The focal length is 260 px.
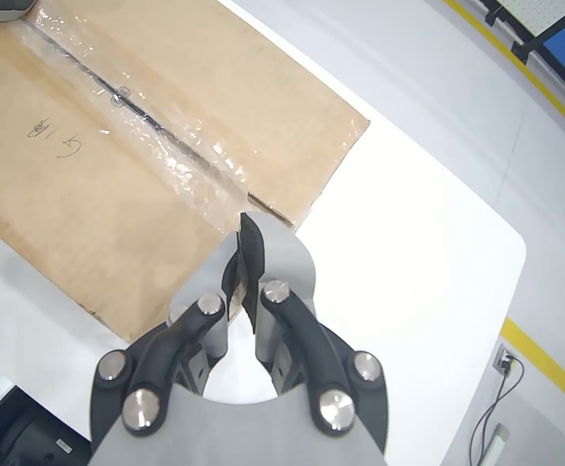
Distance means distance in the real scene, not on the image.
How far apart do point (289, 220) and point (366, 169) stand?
0.270 metres

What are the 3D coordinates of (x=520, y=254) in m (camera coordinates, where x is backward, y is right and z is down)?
(-0.474, 0.409, 0.039)

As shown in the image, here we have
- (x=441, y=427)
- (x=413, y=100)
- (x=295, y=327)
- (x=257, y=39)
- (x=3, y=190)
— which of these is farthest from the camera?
(x=413, y=100)

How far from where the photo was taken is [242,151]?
0.181 meters

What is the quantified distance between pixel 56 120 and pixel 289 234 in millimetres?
175

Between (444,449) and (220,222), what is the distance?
461 millimetres

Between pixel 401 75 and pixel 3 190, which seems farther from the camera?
pixel 401 75

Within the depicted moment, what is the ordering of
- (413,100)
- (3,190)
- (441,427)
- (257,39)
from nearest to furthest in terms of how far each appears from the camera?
(3,190) → (257,39) → (441,427) → (413,100)

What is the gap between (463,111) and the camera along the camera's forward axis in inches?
56.28

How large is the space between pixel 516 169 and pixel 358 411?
1.929 metres

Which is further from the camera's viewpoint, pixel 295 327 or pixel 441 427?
pixel 441 427

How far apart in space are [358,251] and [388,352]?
140 millimetres

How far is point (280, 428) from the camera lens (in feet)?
0.188

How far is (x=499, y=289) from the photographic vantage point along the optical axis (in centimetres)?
44.7

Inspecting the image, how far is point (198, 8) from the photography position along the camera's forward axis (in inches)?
7.52

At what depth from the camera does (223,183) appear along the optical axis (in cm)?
17.3

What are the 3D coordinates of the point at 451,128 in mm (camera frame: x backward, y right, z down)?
(-1375, 868, -526)

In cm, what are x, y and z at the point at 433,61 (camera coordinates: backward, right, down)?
(-143.2, 84.1, -94.3)

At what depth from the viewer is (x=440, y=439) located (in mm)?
383

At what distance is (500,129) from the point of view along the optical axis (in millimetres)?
1493

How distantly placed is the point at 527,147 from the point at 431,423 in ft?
6.007

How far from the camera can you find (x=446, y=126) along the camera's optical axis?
136.9cm

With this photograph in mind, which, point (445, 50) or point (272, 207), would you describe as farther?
point (445, 50)
